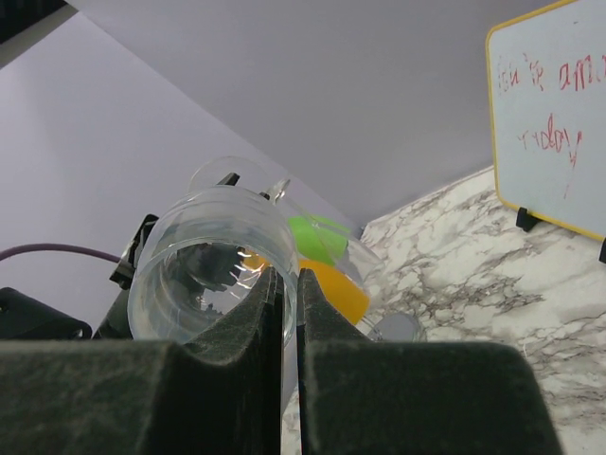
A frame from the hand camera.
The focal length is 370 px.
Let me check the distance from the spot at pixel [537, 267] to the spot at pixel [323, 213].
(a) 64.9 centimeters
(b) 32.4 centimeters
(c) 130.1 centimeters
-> (a)
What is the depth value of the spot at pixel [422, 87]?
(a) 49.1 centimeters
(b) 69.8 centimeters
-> (b)
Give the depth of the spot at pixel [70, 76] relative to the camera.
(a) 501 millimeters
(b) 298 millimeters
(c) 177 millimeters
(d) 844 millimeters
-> (d)
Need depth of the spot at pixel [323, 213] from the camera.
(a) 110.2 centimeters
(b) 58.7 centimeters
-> (a)
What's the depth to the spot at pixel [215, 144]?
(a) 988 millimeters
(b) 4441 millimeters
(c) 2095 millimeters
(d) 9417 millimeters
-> (a)
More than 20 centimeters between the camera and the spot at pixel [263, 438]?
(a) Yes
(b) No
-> (b)
